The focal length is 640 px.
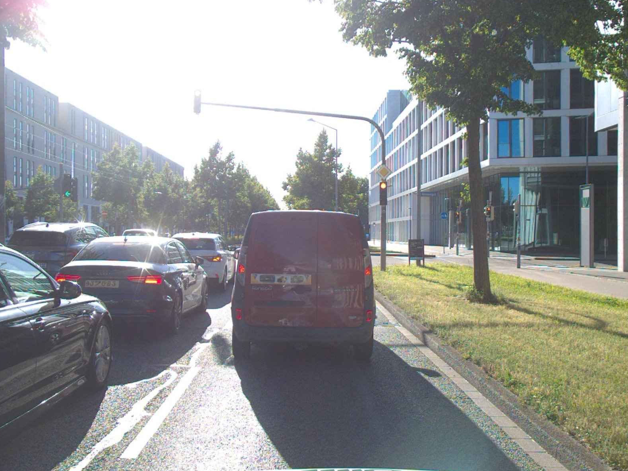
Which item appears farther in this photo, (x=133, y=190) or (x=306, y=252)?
(x=133, y=190)

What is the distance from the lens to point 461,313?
11.0m

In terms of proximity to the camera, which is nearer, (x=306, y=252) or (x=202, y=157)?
(x=306, y=252)

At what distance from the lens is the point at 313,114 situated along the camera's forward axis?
77.2 ft

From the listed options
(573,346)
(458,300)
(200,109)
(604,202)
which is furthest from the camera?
(604,202)

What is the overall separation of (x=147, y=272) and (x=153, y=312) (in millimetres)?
533

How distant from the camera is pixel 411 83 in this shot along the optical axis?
14753mm

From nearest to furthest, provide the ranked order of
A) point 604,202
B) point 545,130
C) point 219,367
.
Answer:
point 219,367, point 545,130, point 604,202

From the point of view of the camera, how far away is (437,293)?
14.8 metres

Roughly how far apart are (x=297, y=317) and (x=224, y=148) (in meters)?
63.5

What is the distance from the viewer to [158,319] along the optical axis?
29.2ft

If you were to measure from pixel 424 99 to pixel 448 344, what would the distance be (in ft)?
23.7

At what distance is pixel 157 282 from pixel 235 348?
59.3 inches

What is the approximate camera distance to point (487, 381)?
21.0ft

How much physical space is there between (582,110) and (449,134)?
16115 mm

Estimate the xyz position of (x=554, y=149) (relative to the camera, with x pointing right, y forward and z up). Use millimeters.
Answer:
(18415, 48937, 6235)

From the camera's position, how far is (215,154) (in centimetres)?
6879

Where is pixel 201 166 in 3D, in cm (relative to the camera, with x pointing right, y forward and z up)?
(-1221, 6929, 715)

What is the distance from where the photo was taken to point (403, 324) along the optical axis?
11.4m

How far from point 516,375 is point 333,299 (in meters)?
2.16

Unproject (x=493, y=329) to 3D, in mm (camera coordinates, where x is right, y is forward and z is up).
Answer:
(2593, 9288, -1299)

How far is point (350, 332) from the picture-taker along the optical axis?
7.45 m

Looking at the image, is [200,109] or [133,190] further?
[133,190]
